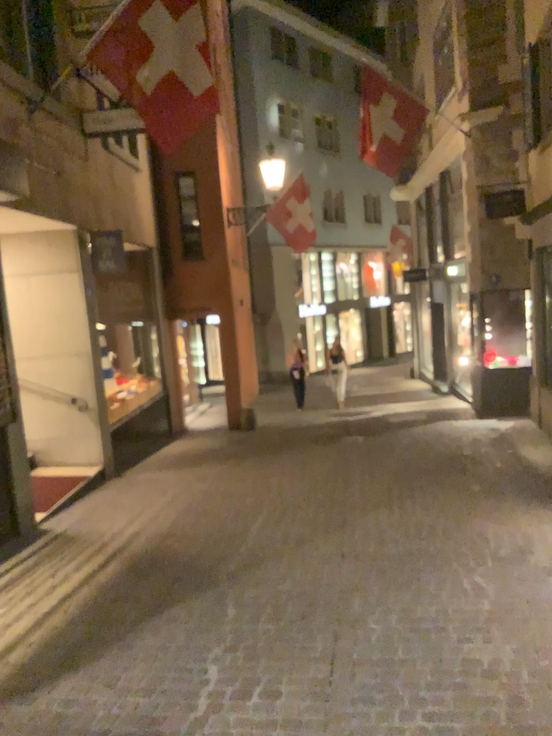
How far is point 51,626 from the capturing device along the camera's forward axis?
3.57 metres

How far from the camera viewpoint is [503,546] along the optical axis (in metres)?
4.37

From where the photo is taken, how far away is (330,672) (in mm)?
2895

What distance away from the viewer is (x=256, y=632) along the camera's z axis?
132 inches

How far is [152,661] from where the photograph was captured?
10.2 ft

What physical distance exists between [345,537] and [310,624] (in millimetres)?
1486

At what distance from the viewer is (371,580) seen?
3953 mm

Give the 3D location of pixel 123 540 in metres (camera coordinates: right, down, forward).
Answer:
(-1.21, 1.45, 4.97)

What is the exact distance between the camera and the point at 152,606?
3.77 m

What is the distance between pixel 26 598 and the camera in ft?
13.1

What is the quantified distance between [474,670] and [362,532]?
211cm

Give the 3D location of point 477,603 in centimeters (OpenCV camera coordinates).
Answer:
(115, 138, 352)

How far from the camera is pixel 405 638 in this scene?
10.4 ft

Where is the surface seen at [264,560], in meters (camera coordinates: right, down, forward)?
(-0.07, 1.45, 4.47)
